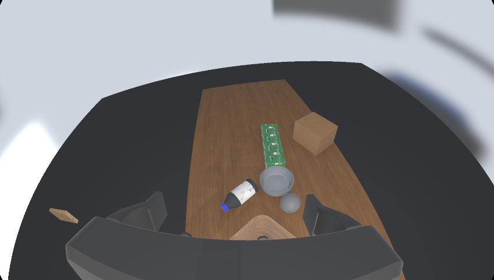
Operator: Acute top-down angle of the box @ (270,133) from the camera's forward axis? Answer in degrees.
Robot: approx. 3 degrees
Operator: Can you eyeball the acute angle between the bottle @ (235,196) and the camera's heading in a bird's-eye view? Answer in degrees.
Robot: approx. 51 degrees
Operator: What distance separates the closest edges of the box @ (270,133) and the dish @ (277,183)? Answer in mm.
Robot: approx. 15mm
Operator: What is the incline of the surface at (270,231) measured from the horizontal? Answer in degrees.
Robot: approx. 90 degrees
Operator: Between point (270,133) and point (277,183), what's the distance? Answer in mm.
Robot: approx. 245mm
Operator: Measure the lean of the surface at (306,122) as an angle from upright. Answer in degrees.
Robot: approx. 90 degrees
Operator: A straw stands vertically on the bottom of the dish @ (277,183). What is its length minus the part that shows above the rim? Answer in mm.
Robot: approx. 37mm
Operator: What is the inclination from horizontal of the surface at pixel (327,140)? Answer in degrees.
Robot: approx. 90 degrees
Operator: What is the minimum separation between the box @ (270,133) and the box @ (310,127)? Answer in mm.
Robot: approx. 69mm
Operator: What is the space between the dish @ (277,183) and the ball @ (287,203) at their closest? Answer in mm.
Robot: approx. 6mm
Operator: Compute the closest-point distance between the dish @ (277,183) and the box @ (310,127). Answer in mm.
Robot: approx. 172mm
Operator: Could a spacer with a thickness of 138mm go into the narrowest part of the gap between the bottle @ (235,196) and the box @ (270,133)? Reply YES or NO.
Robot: NO
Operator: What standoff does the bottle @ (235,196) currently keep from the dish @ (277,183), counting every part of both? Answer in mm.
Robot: approx. 12mm
